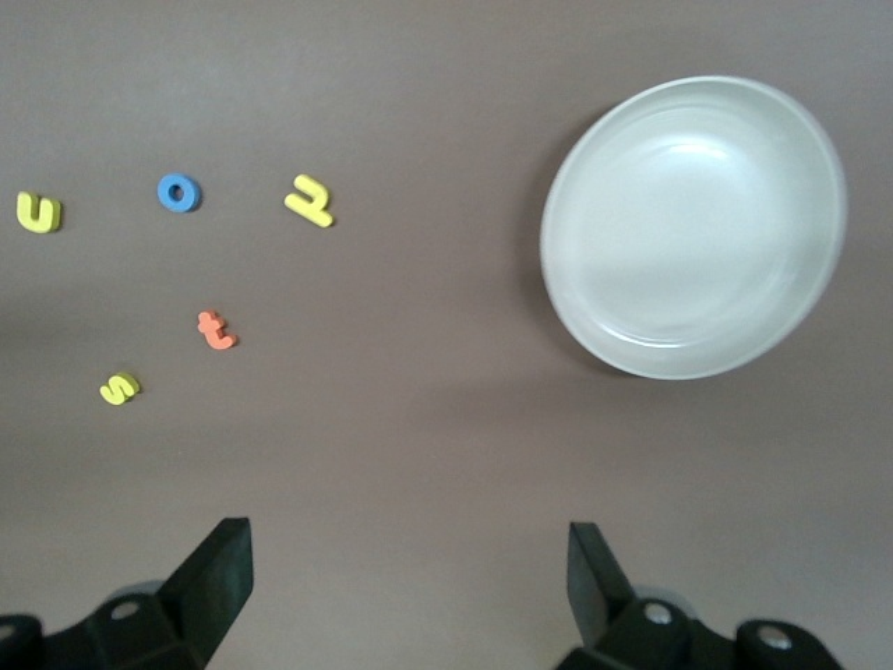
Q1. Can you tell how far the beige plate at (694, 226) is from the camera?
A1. About 37.2 centimeters from the camera.

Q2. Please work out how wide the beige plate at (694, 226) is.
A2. Roughly 20.1 centimeters.

